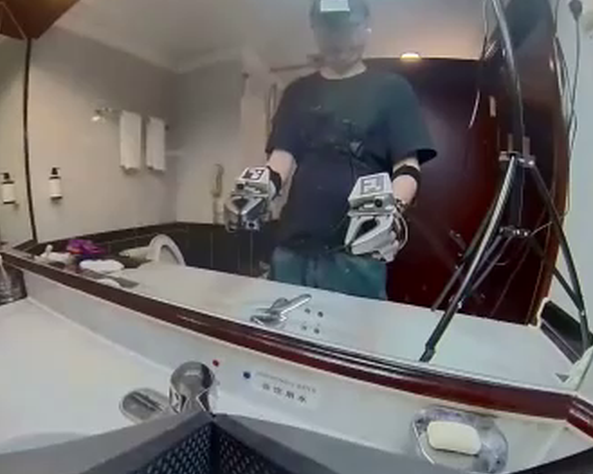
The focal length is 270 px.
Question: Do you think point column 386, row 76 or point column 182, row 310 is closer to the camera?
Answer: Point column 182, row 310 is nearer.

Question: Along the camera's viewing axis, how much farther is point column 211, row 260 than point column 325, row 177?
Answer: That's about 116.5 centimeters.

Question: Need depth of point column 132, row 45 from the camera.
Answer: 144.3 centimeters, roughly.

